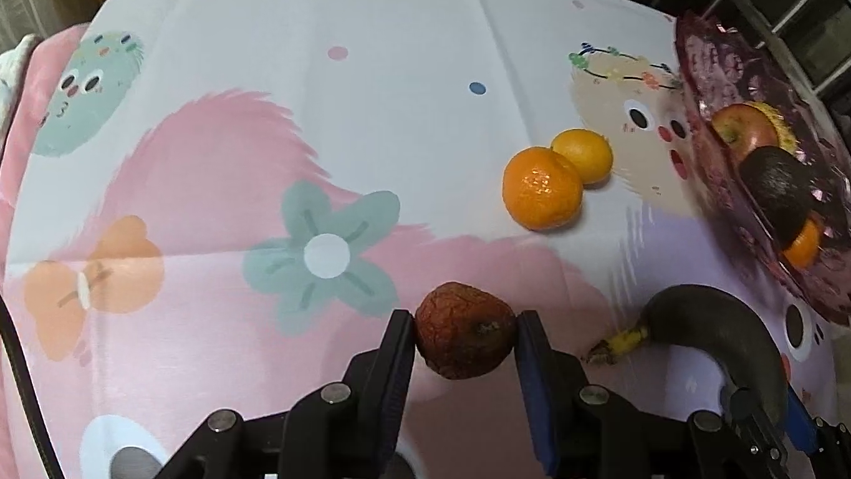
Loading items starting from the right side of the image, is the wrinkled brown fruit near (466, 327) loaded after or before the dark avocado near (777, 181)?

after

Turn this picture upside down. Is the wrinkled brown fruit near (466, 327) then on the left or right of the apple near (742, 128)?

right

If objects were handed over in order from the top of the image to the bottom, which of the wrinkled brown fruit near (466, 327) or the dark avocado near (777, 181) would be handed over last?

the wrinkled brown fruit

Would an on-camera flash light the wrinkled brown fruit near (466, 327) more strongly than the dark avocado near (777, 181)?

yes

